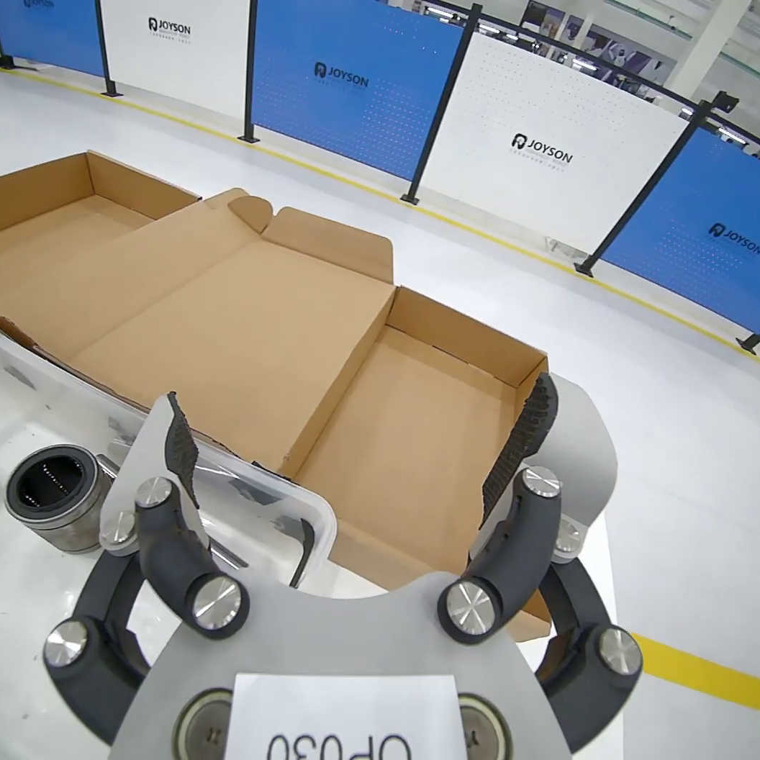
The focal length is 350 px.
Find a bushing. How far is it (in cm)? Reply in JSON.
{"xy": [55, 496], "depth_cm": 23.4}
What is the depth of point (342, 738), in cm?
4.5
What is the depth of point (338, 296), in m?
0.412
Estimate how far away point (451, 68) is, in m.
2.016
